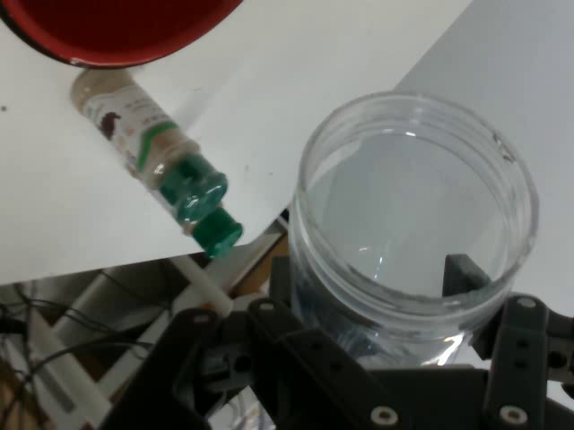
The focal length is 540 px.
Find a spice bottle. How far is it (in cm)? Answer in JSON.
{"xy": [160, 156], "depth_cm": 30.1}
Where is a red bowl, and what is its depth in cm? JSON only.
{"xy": [88, 33], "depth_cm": 22.4}
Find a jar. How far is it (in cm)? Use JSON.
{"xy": [411, 187], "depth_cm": 19.1}
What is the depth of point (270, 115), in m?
0.554
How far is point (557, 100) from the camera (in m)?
1.003
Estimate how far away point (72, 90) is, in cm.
31.7
